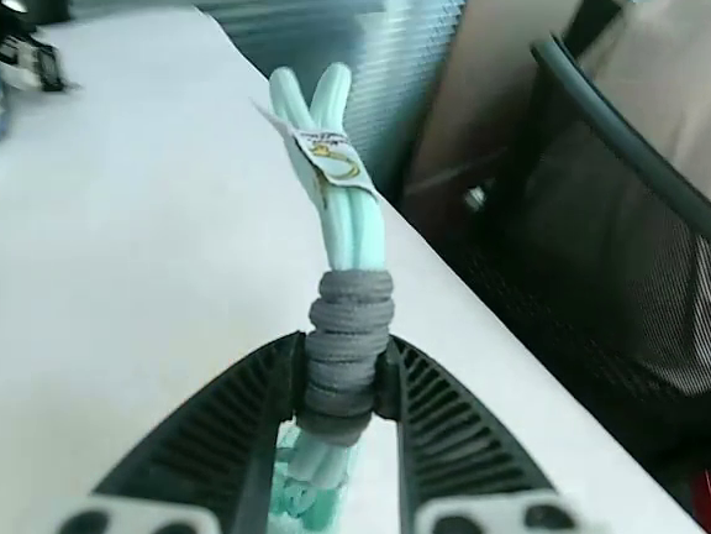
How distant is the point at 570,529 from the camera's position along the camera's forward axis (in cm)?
7.9

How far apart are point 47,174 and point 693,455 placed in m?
0.81

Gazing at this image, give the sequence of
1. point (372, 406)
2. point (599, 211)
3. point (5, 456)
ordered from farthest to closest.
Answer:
point (599, 211) → point (5, 456) → point (372, 406)

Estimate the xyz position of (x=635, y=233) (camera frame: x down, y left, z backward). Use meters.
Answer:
(-0.038, -0.316, -0.629)

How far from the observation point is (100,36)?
634 millimetres

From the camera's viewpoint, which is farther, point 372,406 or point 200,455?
point 372,406

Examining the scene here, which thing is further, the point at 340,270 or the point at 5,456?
the point at 5,456

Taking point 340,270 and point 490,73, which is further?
point 490,73

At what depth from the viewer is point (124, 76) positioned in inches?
23.94

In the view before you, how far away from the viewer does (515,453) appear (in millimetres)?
97

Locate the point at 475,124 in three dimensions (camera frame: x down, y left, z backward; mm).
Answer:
(-358, -302, -1392)

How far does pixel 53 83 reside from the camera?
509 millimetres

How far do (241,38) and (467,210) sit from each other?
0.44 m

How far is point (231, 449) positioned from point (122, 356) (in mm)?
367

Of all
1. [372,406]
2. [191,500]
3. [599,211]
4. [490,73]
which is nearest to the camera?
[191,500]

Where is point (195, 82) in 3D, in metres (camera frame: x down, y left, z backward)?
(-0.212, 0.184, -0.640)

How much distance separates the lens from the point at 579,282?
2.328ft

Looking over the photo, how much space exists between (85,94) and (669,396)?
767 millimetres

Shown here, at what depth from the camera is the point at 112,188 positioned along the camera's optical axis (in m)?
0.51

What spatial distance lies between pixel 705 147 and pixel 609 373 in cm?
29.9

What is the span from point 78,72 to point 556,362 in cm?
66.9

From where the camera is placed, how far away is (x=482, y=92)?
4.330 ft

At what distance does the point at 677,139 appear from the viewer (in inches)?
26.18
